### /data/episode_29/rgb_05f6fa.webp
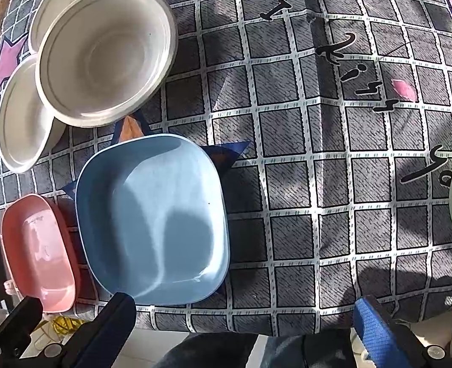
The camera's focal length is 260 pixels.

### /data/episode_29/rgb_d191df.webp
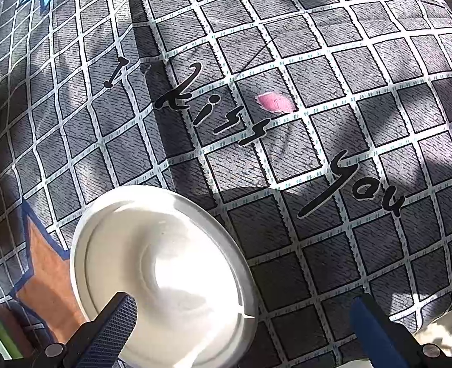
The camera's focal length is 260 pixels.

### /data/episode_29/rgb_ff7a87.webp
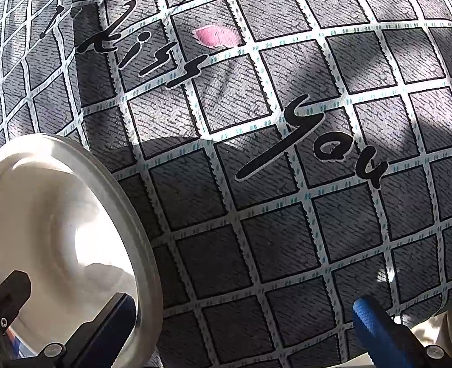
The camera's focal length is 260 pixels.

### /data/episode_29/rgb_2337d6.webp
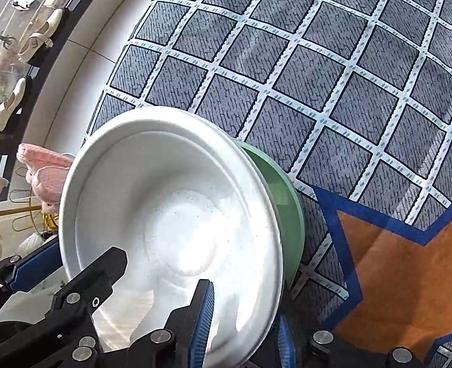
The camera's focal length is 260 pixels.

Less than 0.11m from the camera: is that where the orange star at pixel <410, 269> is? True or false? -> False.
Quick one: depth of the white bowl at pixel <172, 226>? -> Looks like 0.154m.
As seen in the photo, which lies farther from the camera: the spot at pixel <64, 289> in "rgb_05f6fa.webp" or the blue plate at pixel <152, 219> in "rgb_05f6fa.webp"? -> The spot at pixel <64, 289> in "rgb_05f6fa.webp" is farther.
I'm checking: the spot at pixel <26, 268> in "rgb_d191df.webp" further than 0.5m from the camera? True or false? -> False.
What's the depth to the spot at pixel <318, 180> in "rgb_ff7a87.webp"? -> It's 0.136m away.
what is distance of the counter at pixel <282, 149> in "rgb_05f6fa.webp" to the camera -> The depth is 0.182m.
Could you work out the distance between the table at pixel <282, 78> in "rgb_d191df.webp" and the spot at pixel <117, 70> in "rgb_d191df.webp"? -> Somewhere around 0.156m.
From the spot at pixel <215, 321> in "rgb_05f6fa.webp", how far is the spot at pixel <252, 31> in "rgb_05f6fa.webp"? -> roughly 0.240m
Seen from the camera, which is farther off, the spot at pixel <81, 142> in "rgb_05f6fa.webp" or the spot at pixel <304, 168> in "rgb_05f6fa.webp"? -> The farther one is the spot at pixel <81, 142> in "rgb_05f6fa.webp".
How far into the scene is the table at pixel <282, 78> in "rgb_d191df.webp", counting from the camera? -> Maybe 0.207m.
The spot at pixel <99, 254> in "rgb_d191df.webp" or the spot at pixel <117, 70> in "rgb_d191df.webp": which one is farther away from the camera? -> Probably the spot at pixel <117, 70> in "rgb_d191df.webp".
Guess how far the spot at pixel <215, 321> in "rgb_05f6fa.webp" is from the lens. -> Close to 0.207m.
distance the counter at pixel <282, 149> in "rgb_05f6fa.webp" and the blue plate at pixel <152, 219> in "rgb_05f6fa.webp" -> It's about 0.112m.
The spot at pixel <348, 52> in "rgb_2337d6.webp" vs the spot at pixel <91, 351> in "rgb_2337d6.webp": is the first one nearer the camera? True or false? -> False.
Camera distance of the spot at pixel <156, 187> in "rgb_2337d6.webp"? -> It's about 0.153m away.
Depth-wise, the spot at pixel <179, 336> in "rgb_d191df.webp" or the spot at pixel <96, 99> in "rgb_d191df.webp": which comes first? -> Pretty sure it's the spot at pixel <179, 336> in "rgb_d191df.webp".
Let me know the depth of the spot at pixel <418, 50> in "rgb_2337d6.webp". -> It's roughly 0.142m from the lens.
